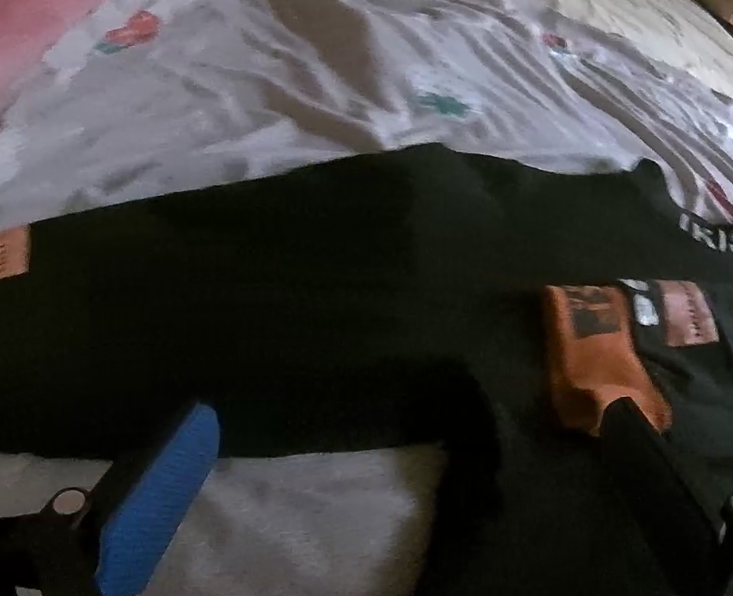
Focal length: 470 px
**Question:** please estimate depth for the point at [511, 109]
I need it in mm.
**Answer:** 334 millimeters

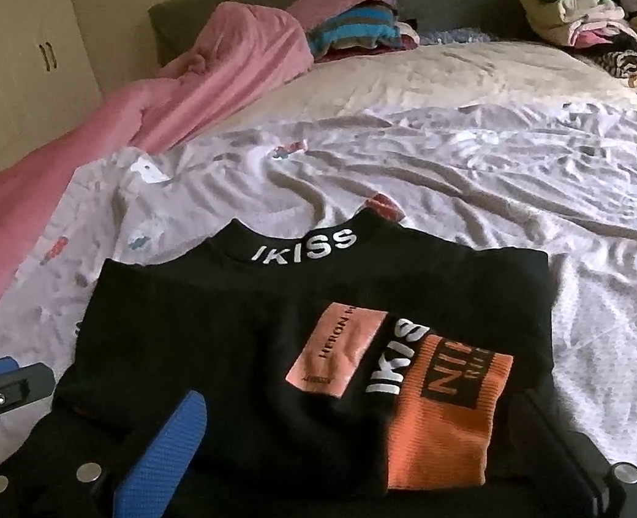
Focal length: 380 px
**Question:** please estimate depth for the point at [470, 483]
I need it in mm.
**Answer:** 137 millimeters

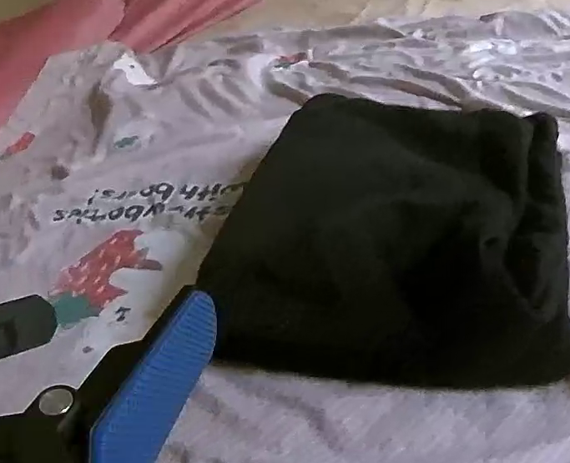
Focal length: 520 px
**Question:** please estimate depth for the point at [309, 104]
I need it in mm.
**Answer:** 420 millimeters

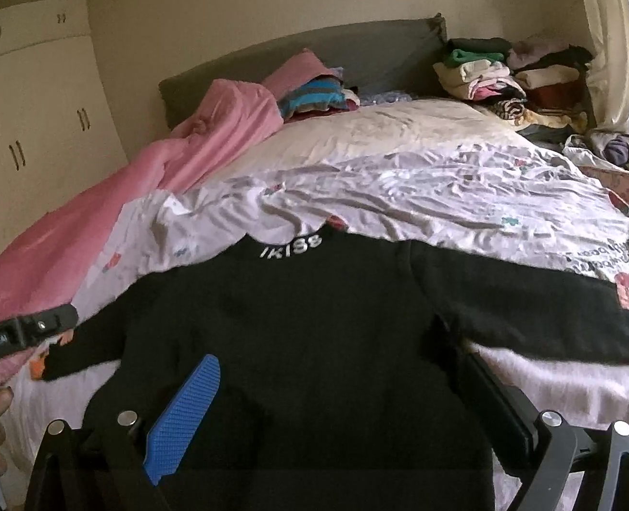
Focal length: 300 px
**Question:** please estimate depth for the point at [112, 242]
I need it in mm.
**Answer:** 665 millimeters

